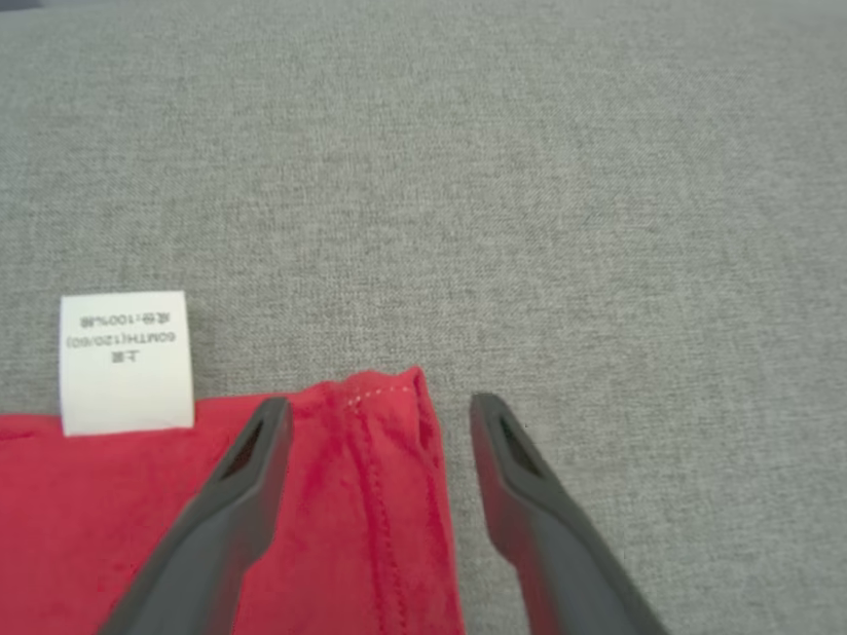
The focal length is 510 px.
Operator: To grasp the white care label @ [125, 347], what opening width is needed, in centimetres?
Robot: 2.6 centimetres
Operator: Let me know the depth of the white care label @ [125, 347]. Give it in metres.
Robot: 0.108 metres
